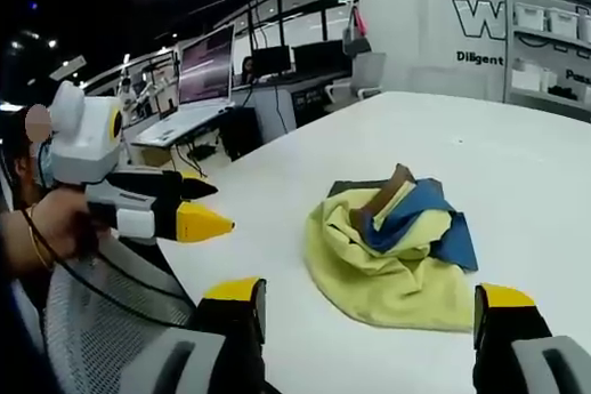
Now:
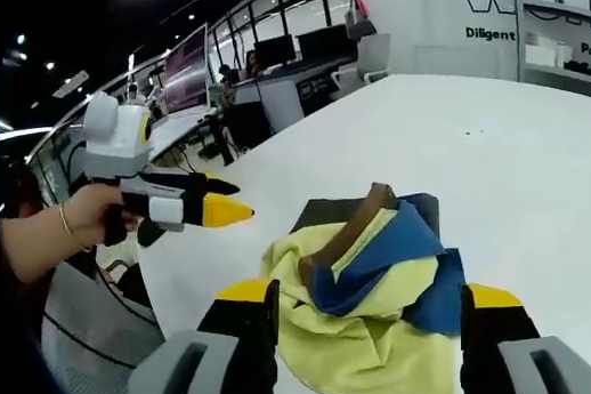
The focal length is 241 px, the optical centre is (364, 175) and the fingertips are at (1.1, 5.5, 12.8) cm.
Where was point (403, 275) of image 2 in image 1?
[430, 219]
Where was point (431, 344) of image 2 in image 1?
[452, 275]
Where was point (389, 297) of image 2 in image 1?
[422, 234]
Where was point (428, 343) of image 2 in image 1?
[449, 274]
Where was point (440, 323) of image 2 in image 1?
[458, 258]
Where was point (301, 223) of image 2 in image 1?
[337, 192]
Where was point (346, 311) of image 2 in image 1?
[388, 247]
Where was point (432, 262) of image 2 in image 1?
[447, 215]
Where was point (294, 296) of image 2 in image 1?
[349, 235]
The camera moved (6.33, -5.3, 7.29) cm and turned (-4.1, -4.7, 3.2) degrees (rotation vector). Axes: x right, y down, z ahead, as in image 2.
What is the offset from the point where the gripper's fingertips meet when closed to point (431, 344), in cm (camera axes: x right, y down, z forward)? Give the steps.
Match in image 1: (452, 275)
Lens distortion: too large to triangulate
Depth ≈ 15.1 cm
Right of the camera ≈ 5.3 cm
Down from the camera ≈ 13.4 cm
From the fingertips = (right, down, depth) - fingertips = (5.3, 13.4, 15.1) - (1.1, 5.5, 12.8) = (4.2, 7.9, 2.3) cm
Between the fingers? no
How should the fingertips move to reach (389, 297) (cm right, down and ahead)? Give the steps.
Match in image 1: (422, 234)
Lens distortion: too large to triangulate
Depth ≈ 16.6 cm
Right of the camera ≈ 1.9 cm
Down from the camera ≈ 9.3 cm
From the fingertips = (right, down, depth) - fingertips = (1.9, 9.3, 16.6) - (1.1, 5.5, 12.8) = (0.8, 3.8, 3.8) cm
Between the fingers? no
